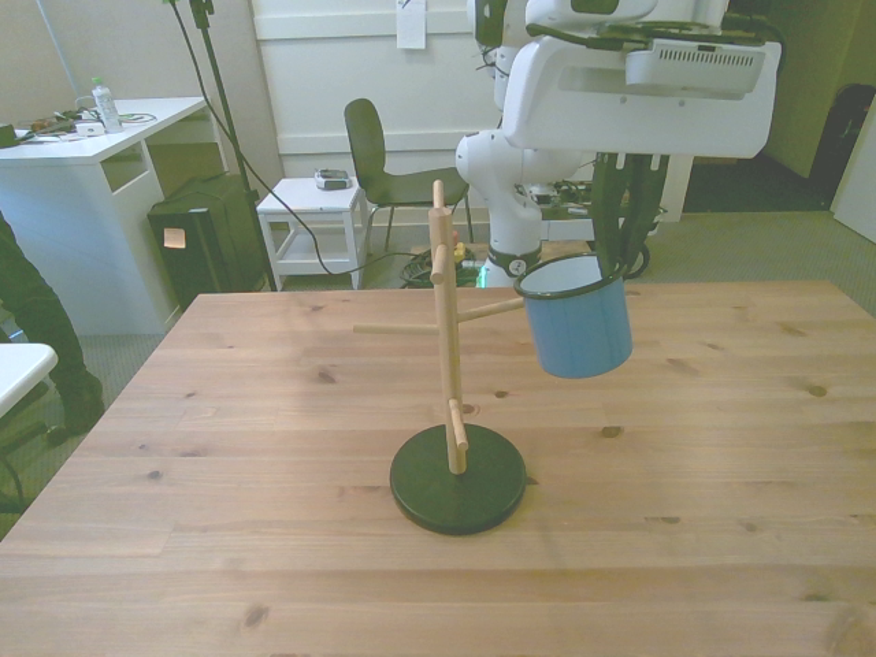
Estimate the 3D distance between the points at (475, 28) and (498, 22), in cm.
3.9
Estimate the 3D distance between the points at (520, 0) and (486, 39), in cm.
7.0
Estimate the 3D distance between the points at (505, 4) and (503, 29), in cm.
3.2
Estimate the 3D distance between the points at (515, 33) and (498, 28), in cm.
2.7
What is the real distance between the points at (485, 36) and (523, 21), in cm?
5.9
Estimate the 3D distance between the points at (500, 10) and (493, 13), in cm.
1.0
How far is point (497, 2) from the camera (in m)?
0.74
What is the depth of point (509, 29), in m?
0.77
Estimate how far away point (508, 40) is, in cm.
78.7
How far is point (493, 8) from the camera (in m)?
0.74
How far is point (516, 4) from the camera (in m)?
0.74
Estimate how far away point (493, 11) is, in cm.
74.6
